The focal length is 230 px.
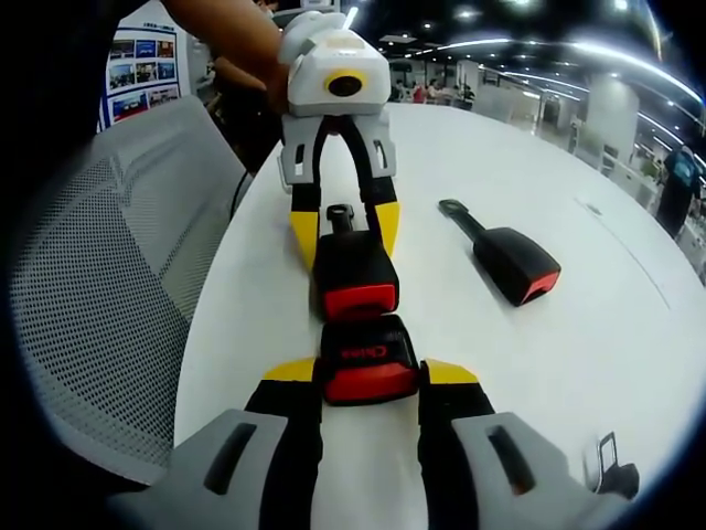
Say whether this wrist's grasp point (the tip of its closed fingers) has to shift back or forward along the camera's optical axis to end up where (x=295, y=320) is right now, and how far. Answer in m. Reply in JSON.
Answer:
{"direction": "forward", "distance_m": 0.034}

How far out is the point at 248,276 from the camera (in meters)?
0.194

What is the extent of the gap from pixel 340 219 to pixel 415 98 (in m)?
6.199

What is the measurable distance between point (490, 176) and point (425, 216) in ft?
0.688

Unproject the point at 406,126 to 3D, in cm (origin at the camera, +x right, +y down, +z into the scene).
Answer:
(14.9, -44.3, 67.5)

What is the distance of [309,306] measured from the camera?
0.169 meters

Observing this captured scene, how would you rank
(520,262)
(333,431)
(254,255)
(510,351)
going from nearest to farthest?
(333,431) < (510,351) < (520,262) < (254,255)

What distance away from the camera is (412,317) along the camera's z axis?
0.158 meters

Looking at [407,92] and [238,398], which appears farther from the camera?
[407,92]

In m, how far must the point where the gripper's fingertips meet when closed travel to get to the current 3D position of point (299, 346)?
0.049

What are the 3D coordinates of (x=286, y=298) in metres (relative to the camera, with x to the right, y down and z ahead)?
(-0.059, 0.030, 0.174)

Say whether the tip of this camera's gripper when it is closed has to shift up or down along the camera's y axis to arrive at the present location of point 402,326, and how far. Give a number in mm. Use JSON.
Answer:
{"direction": "up", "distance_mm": 25}

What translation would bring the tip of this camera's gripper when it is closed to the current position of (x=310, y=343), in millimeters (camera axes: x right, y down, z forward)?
(-38, -6, 20)

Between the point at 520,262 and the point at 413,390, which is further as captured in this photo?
the point at 520,262

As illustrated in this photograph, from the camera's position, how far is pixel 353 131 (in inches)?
6.97

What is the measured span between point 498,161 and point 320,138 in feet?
1.418

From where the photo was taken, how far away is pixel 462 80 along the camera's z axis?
4441 millimetres

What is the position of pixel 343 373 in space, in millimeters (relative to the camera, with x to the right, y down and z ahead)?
(-9, 55, 103)

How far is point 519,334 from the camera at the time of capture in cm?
13.7

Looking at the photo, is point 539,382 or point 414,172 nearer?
point 539,382

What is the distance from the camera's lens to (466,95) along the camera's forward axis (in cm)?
435.7

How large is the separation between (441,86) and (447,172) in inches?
258.75

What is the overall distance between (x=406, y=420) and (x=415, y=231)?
6.88 inches

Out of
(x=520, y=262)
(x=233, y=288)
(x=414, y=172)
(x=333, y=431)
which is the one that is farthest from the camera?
(x=414, y=172)

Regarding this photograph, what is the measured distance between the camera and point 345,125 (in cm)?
17.8

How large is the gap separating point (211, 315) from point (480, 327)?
210 mm

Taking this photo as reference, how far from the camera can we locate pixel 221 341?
144 mm
